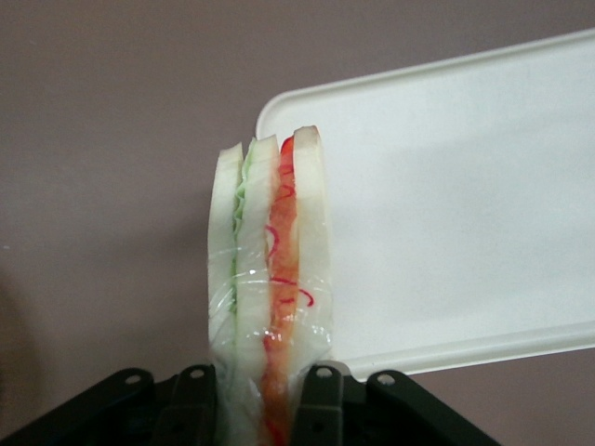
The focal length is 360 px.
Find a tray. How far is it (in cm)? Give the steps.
Location: (446, 213)
Opposite edges: (422, 65), (483, 363)
Size in the image = √((483 − 422)² + (363 − 65)²) = 304 px
Real size ≈ 27.5 cm
Distance = focal length × real size ÷ size in the image = 360 × 27.5 ÷ 304 = 32.6 cm
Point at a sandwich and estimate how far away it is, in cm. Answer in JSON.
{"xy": [271, 296], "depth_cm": 12.3}
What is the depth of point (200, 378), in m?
0.11
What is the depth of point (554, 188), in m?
0.31
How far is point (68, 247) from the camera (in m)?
0.34
